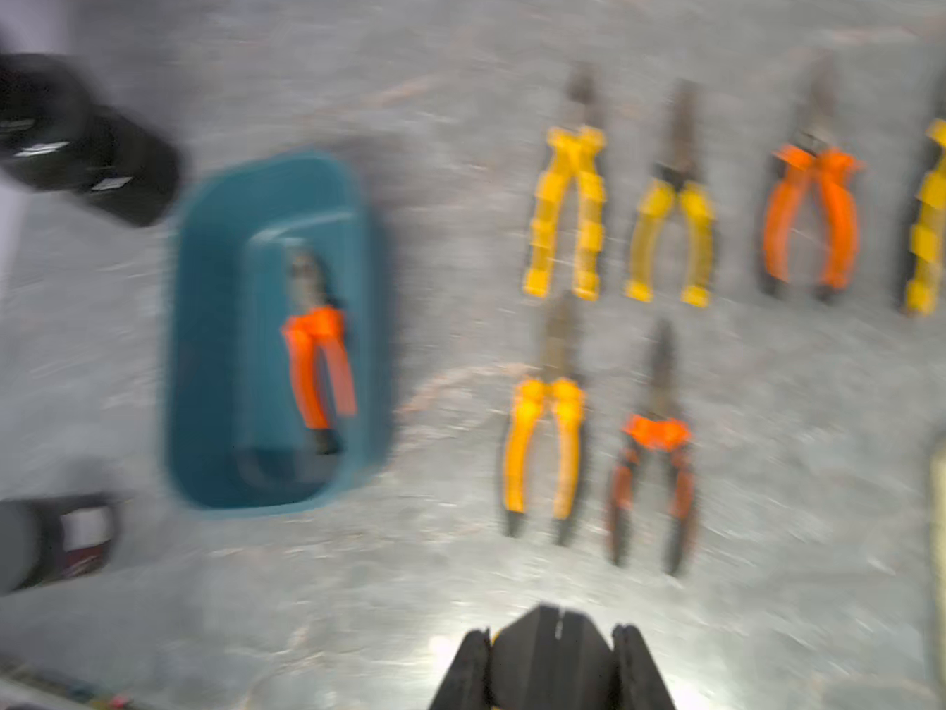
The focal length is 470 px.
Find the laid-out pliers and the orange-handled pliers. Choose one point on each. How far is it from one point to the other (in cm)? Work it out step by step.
Laid-out pliers: pixel (574, 166), depth ≈ 37.2 cm
Orange-handled pliers: pixel (311, 330), depth ≈ 38.9 cm
Offset in the image plane ≈ 24.5 cm
Depth offset = 38.9 - 37.2 = 1.7 cm
Straight-line distance = √(offset in the image plane² + depth offset²) = √(24.5² + 1.7²) = 24.6 cm
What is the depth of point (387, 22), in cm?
44.1
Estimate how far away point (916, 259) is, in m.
0.310
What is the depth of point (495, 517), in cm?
35.3
